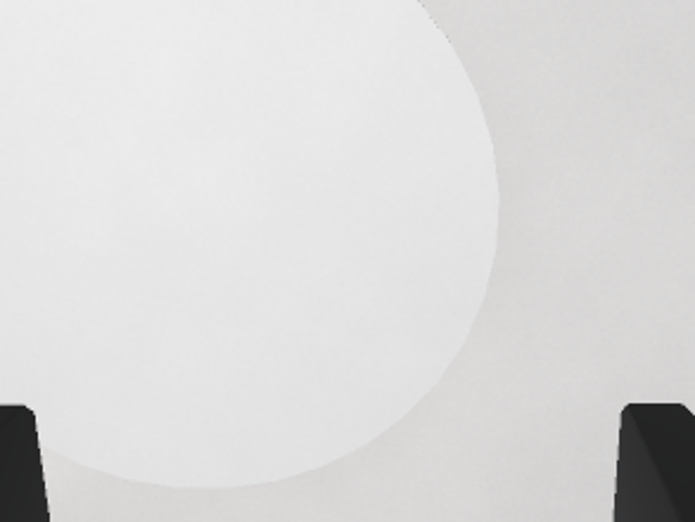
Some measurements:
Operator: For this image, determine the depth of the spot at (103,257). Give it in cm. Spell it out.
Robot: Sixteen centimetres
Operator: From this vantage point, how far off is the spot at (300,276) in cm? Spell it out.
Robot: Sixteen centimetres
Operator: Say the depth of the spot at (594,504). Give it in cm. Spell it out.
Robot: Eighteen centimetres
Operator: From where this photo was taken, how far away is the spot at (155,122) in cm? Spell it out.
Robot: Fifteen centimetres
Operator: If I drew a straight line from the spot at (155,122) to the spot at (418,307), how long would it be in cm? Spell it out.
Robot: Five centimetres
